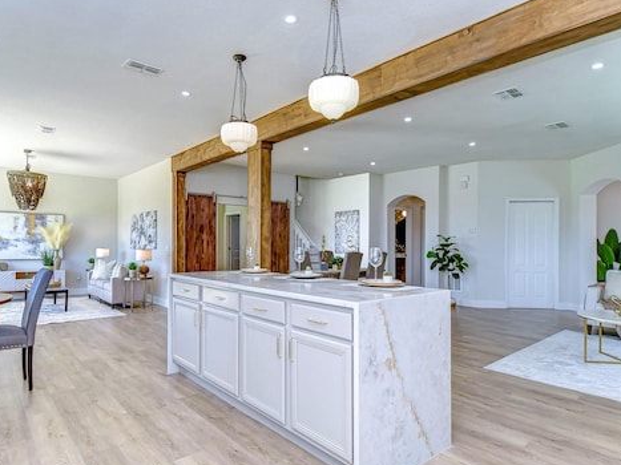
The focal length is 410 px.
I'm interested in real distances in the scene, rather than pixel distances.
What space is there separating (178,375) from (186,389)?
1.35ft

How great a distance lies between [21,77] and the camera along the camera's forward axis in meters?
3.79

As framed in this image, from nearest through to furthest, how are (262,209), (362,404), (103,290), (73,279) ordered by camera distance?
1. (362,404)
2. (262,209)
3. (103,290)
4. (73,279)

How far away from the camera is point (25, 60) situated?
135 inches

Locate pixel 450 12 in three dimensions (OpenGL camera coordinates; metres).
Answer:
(0.96, 1.53, -2.98)

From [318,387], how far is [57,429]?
1.85 m

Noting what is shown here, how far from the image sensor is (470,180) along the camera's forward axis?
28.5 ft

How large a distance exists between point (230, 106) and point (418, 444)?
3.94 meters

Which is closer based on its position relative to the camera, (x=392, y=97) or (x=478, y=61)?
(x=478, y=61)

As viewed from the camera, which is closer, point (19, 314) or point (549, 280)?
point (19, 314)

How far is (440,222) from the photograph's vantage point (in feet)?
29.2

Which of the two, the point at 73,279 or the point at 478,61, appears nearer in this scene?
the point at 478,61

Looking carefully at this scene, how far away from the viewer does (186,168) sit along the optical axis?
23.2 feet

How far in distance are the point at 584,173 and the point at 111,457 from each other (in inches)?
341

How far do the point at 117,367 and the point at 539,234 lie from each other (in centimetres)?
786

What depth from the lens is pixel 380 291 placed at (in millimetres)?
2529

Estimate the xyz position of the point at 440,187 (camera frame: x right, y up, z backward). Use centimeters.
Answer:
(267, 93, -889)

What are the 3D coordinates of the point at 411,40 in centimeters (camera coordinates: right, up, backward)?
(78, 152, -335)

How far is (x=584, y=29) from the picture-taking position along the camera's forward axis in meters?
2.69

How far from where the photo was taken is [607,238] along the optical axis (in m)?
7.71

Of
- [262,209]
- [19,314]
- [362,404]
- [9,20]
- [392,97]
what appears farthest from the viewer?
[19,314]

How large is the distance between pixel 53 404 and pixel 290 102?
3.75m

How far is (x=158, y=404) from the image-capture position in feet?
10.3
